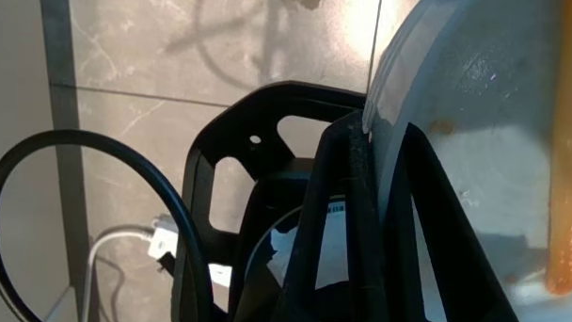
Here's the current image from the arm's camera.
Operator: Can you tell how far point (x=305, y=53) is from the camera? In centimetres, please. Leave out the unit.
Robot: 73.8
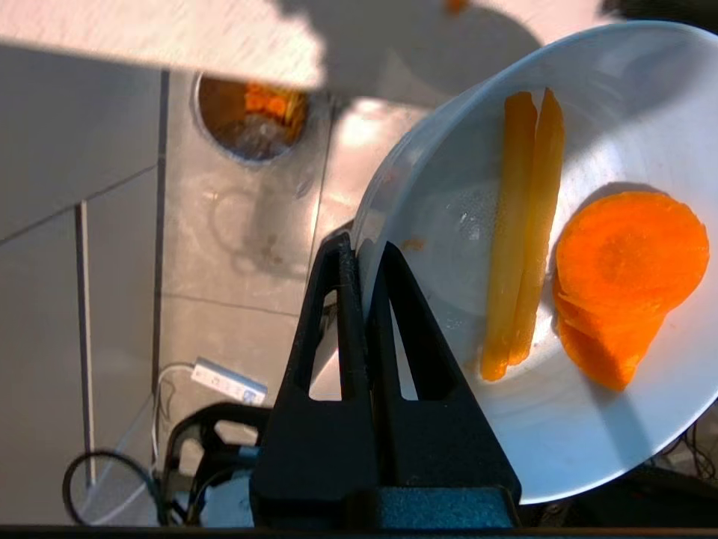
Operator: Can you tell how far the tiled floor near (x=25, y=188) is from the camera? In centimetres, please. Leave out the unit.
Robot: 56.2
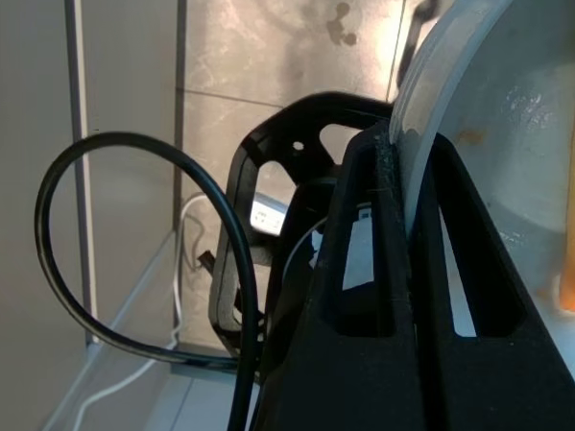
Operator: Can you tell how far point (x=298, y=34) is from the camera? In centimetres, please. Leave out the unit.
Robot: 106.5
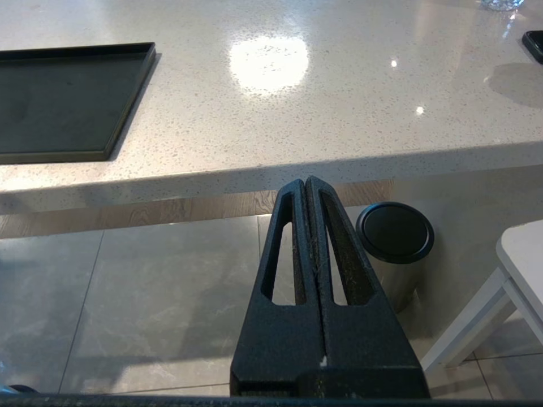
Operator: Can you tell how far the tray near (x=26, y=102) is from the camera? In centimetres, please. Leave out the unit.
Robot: 49.0
